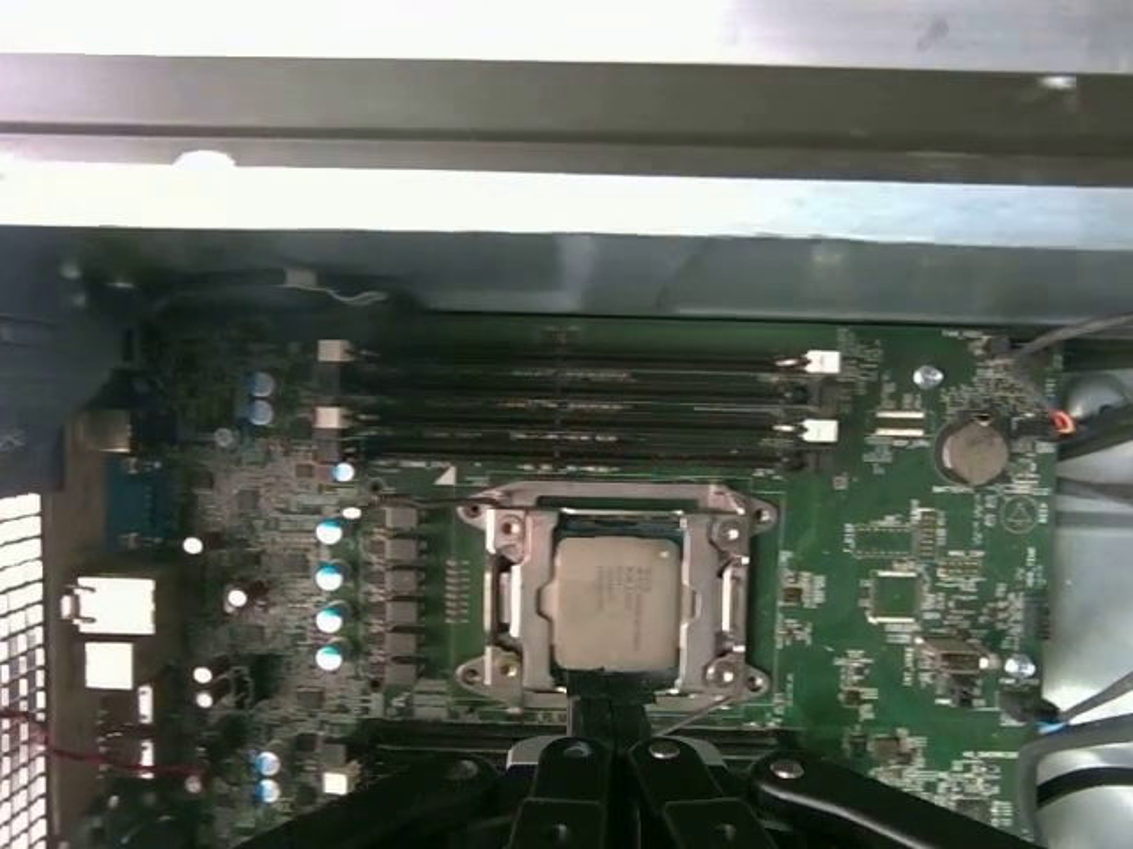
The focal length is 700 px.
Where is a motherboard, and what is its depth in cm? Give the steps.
Pixel: (418, 517)
Endpoints: (182, 584), (1049, 563)
Size in the image = √((1049 − 182)² + (584 − 563)²) = 867 px
True size ≈ 28.7 cm
Distance from the camera = focal length × true size ÷ size in the image = 700 × 28.7 ÷ 867 = 23.2 cm
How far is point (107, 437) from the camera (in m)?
0.207
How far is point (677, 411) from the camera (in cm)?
22.8
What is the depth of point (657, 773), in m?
0.108
